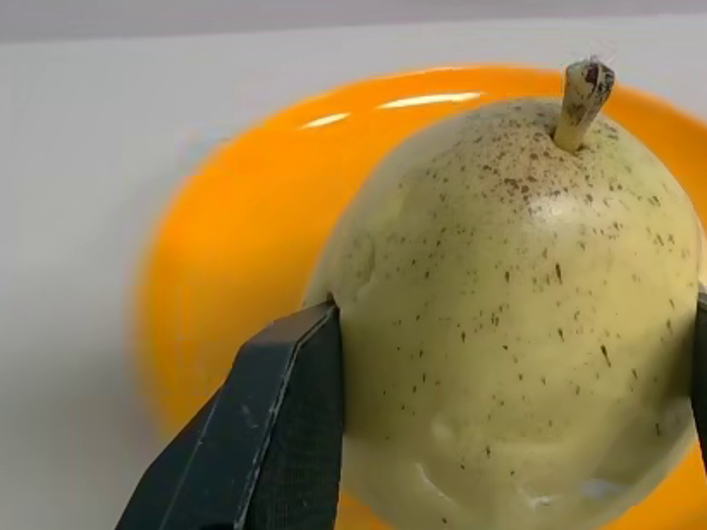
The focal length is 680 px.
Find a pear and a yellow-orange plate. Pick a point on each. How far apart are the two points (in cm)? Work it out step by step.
Pear: pixel (515, 319), depth ~ 8.6 cm
Yellow-orange plate: pixel (229, 241), depth ~ 20.7 cm
Difference in the image plane ~ 7.7 cm
Depth difference = 20.7 - 8.6 = 12.1 cm
Distance = sqrt(difference in the image plane**2 + depth difference**2) = sqrt(7.7**2 + 12.1**2) = 14.3 cm
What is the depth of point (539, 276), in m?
0.086
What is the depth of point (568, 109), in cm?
8.9
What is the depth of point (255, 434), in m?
0.067
